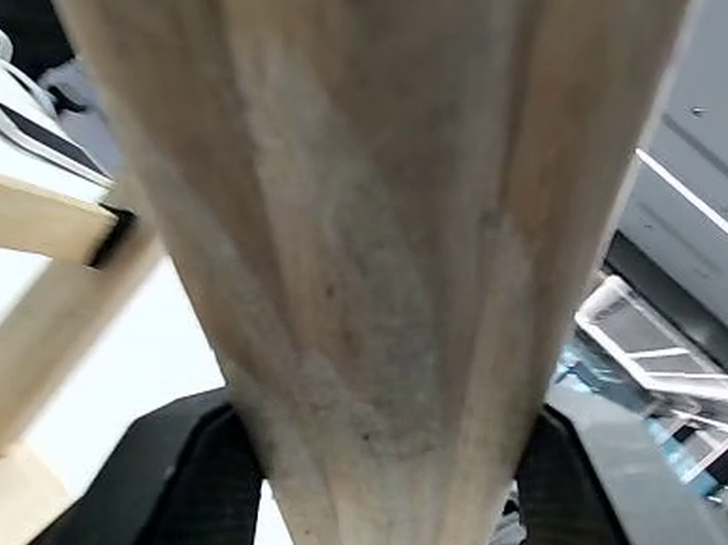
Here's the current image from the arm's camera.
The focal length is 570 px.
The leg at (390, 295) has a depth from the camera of 6.0 cm.
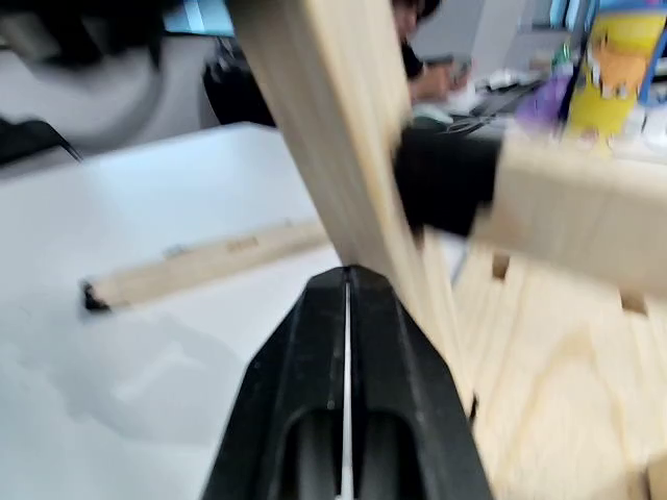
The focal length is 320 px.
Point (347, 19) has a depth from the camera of 7.5 cm.
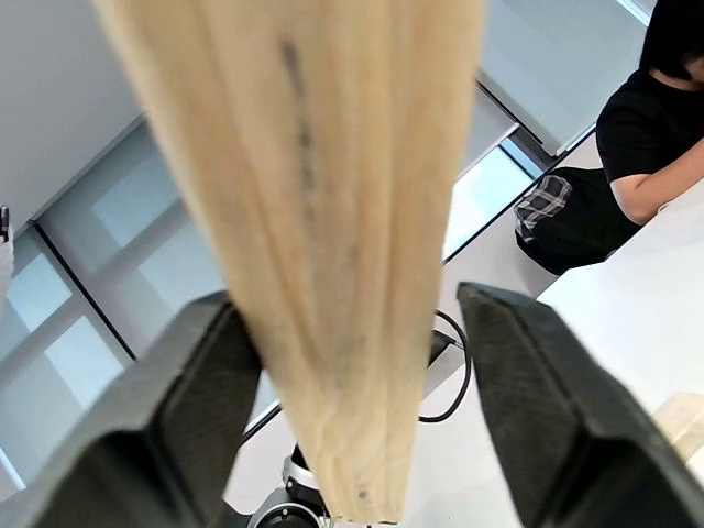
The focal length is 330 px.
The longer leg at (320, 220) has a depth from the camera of 5.8 cm.
